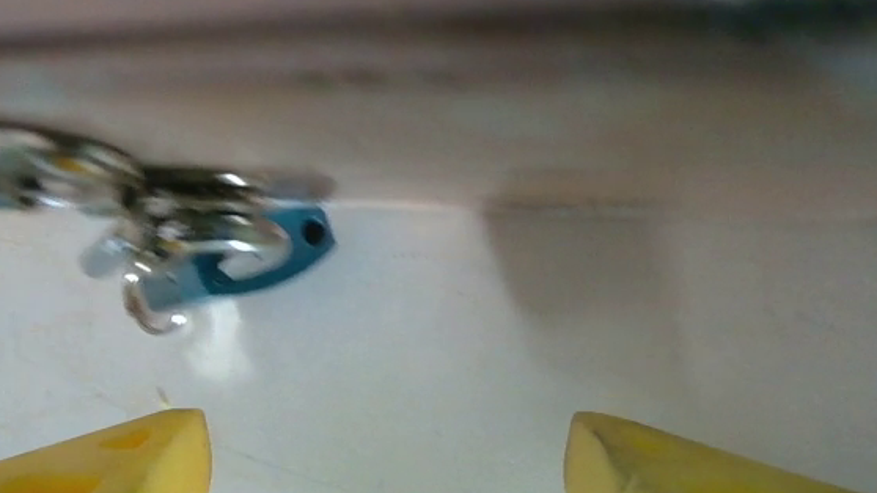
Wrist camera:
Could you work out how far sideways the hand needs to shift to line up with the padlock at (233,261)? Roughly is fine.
29 millimeters to the left.
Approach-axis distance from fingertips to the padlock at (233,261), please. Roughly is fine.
31 millimeters.
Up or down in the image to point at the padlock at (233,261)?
Up.
